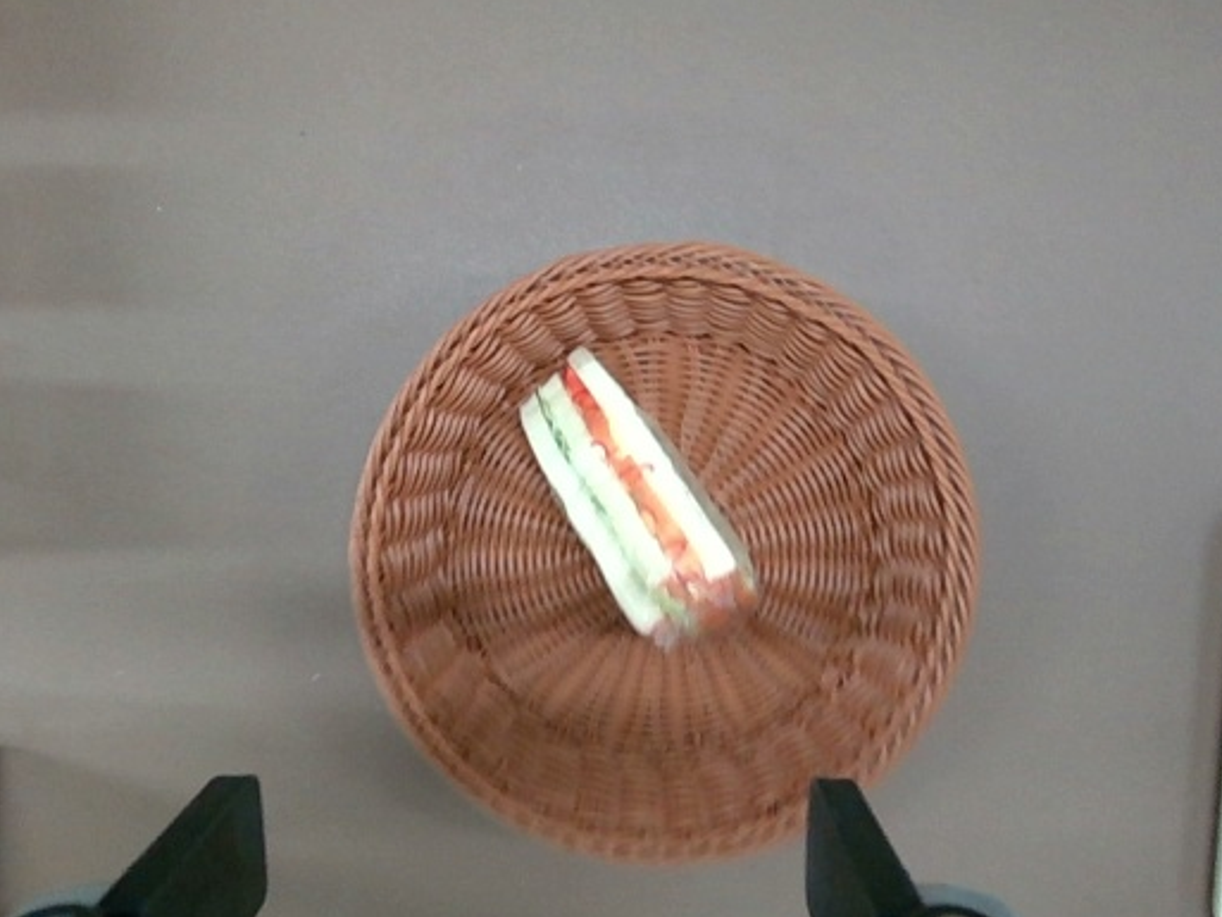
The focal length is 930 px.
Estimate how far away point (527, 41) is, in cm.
46.8
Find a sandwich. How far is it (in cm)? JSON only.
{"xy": [639, 496], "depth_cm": 38.3}
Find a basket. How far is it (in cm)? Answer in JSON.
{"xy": [441, 625], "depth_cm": 46.8}
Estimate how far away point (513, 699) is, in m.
0.479
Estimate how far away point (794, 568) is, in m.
0.475
